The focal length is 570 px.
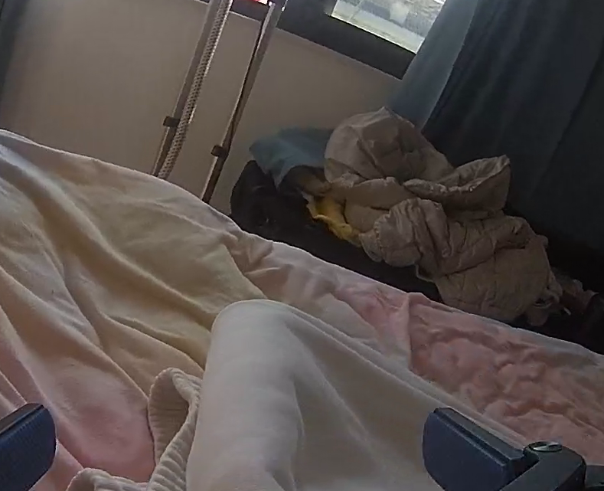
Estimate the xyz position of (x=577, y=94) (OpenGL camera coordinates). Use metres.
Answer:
(0.908, 0.494, -1.683)

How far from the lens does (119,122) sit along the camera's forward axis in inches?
63.93

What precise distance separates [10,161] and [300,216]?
35.23 inches

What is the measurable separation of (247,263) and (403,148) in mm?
1041

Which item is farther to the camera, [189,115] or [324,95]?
[324,95]

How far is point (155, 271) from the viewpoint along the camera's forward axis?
437 millimetres

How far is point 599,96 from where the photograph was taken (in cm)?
173.7

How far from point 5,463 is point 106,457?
18.7cm

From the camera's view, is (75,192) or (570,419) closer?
(75,192)

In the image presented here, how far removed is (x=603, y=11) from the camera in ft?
5.25

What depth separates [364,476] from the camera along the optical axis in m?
0.25

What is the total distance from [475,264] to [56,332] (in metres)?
1.15

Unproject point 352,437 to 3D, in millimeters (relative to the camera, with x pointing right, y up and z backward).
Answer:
(26, -93, -268)

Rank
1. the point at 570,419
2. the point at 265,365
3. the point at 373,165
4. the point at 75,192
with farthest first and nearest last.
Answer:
1. the point at 373,165
2. the point at 570,419
3. the point at 75,192
4. the point at 265,365

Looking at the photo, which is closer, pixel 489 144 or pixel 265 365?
pixel 265 365

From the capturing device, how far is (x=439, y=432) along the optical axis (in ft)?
0.42

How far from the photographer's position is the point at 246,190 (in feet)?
4.63

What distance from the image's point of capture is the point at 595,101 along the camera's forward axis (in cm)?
174.2

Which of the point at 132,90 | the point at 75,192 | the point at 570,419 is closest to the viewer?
the point at 75,192

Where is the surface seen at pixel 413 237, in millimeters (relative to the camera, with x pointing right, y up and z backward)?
(250, 18, -1280)

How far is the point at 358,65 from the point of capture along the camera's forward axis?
1.70m

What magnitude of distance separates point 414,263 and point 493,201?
11.73 inches

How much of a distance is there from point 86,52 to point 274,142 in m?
0.63
